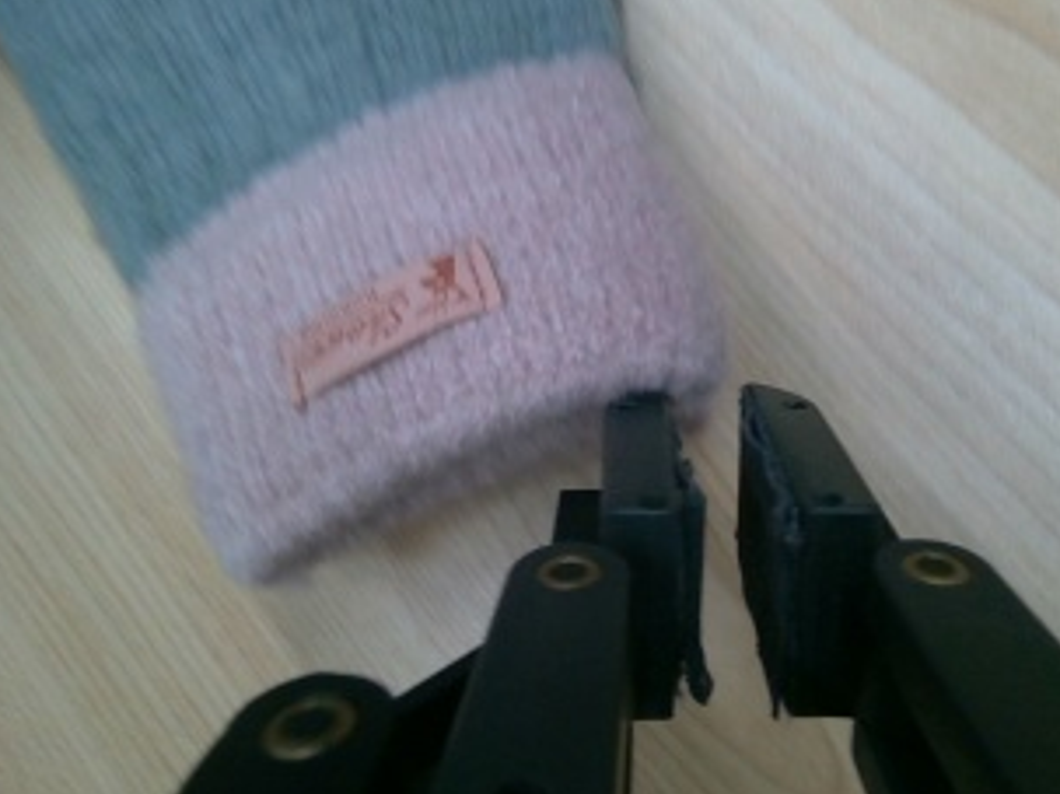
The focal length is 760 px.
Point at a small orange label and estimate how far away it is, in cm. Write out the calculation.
Position in the image: (390, 320)
Endpoints: (288, 369), (490, 266)
Apparent size = √((490 − 288)² + (369 − 266)²) = 227 px
Physical size ≈ 3.1 cm
Distance from the camera = focal length × physical size / apparent size = 760 × 3.1 / 227 = 10.4 cm
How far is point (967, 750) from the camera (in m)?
0.051
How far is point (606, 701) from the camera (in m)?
0.053
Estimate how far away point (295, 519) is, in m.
0.100
